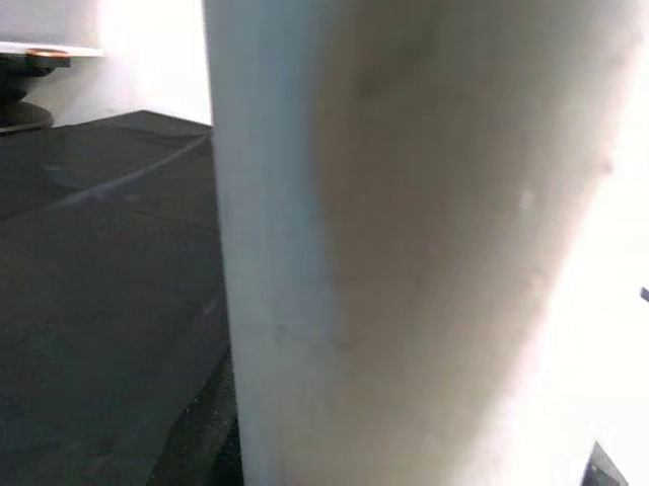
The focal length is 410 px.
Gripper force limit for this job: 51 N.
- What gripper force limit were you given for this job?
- 51 N
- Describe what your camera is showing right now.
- A blurry, pale upright surface fills the middle of the view, with a dark flat-topped surface on the left and a very bright white area on the right.
- What is the Euclidean distance between the point at (407, 244) and point (289, 345)?
- 0.9 inches
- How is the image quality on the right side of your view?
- Overexposed, washed out to white
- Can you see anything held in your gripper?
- No, nothing visibly held
